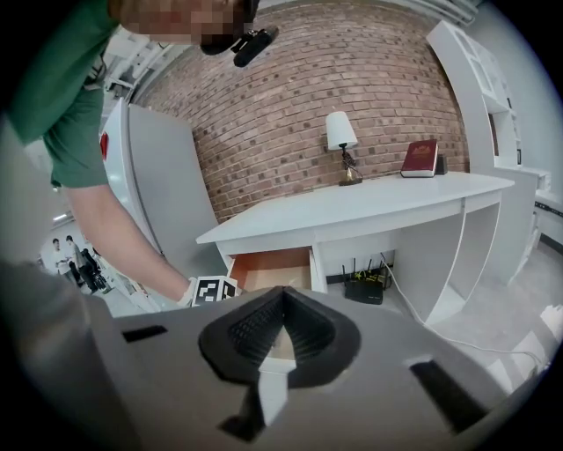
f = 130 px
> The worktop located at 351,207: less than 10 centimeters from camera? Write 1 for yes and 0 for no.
0
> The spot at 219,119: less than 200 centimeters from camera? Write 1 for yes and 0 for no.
1
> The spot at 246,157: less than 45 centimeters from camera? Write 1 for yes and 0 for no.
0
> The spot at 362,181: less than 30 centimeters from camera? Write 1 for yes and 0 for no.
0
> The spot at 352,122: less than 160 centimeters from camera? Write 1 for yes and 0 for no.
1
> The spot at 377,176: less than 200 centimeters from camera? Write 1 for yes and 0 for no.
1
